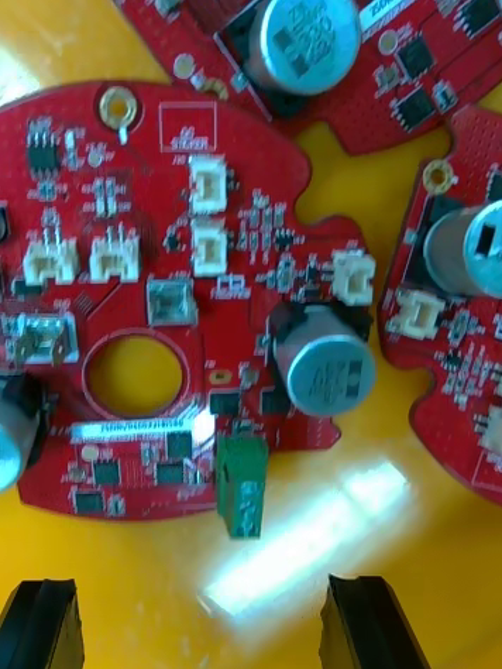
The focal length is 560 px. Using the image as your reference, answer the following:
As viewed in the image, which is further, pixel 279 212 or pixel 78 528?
pixel 78 528

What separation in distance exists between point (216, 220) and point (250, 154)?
1.3 centimetres

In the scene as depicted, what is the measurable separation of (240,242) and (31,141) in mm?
40

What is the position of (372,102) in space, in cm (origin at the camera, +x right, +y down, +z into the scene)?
(2.3, -4.4, 10.6)

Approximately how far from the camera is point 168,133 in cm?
9.3

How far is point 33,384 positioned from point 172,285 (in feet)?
0.111

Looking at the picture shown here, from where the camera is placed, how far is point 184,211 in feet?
0.322

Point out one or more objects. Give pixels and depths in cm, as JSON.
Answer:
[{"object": "round red circuit board", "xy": [164, 250], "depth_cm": 10.0}]

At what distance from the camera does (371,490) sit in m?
0.135

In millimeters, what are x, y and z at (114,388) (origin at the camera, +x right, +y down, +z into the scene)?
(-29, 11, 116)

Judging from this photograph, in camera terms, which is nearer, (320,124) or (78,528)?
(320,124)

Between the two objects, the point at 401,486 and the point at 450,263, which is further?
the point at 401,486

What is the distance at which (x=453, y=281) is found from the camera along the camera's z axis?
101 mm

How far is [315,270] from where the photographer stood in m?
0.106

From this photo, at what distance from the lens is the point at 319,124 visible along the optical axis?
0.108 meters

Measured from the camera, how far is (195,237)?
3.69 inches

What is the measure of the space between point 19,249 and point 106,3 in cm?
4.8

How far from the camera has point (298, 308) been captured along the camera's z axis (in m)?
0.105
